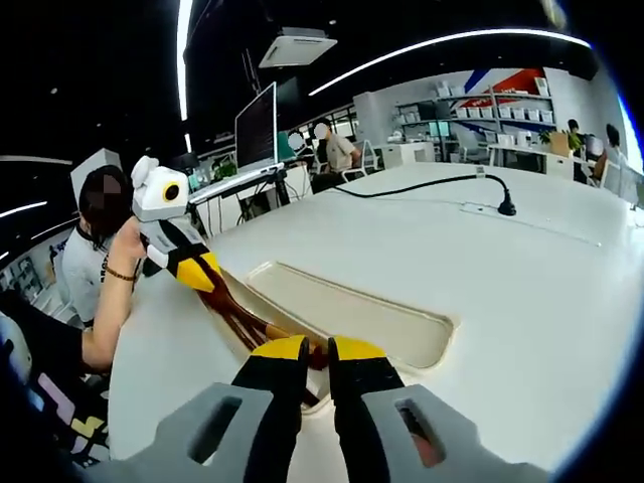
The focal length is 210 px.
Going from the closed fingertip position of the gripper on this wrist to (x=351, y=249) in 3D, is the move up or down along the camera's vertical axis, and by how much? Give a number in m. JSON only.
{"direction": "up", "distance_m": 0.044}

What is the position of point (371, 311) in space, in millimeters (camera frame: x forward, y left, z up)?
(173, -45, -61)

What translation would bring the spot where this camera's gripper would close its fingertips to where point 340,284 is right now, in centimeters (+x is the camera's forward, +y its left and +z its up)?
(8.8, -1.1, 1.0)

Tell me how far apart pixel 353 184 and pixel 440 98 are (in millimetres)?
5034

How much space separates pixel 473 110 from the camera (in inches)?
120.62

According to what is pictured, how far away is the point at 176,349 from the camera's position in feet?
0.539

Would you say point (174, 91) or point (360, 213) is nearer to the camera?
point (360, 213)

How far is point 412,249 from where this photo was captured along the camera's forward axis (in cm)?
25.0

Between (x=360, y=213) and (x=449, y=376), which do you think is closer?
(x=449, y=376)

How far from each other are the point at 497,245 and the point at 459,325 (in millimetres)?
154

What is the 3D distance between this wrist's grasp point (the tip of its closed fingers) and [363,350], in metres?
0.041

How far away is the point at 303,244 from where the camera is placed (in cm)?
33.8

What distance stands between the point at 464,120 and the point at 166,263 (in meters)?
5.395

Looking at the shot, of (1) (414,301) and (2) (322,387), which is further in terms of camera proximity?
(1) (414,301)

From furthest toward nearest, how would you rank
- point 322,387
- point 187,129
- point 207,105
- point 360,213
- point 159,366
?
point 187,129 > point 207,105 > point 360,213 > point 159,366 > point 322,387

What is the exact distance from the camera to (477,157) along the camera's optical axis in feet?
9.553

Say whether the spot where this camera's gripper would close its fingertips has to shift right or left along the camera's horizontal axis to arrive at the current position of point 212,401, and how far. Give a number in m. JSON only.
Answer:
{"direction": "left", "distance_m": 0.045}

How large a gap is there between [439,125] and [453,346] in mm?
4022

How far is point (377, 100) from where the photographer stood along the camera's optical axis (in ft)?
15.791

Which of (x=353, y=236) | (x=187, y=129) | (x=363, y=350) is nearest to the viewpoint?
(x=363, y=350)

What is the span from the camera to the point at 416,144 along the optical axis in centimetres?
310.3

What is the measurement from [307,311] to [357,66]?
4912mm

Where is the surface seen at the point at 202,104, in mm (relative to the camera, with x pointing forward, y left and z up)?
(3334, 2496, 2927)

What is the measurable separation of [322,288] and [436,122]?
3.960 metres

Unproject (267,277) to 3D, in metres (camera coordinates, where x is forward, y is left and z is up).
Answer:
(0.266, 0.068, -0.047)

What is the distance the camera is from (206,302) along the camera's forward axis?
223 millimetres

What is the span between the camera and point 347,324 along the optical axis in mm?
167
